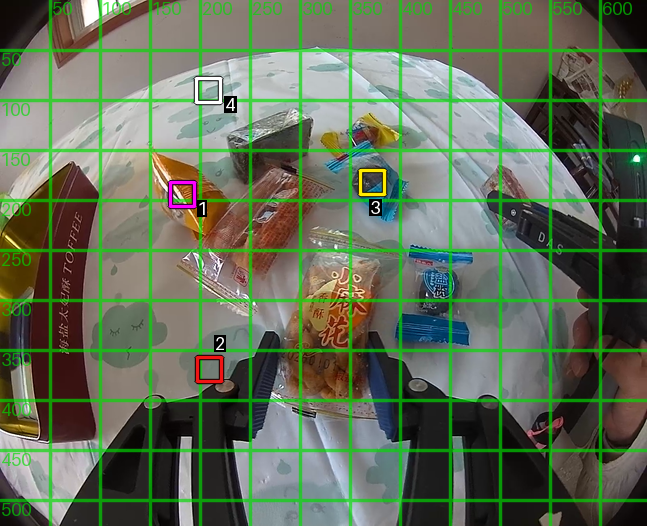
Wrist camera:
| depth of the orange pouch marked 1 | 11.3 centimetres |
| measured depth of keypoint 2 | 11.9 centimetres |
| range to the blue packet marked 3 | 15.1 centimetres |
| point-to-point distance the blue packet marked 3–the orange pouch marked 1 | 11.4 centimetres |
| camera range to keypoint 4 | 25.2 centimetres |
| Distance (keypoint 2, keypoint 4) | 35.3 centimetres |
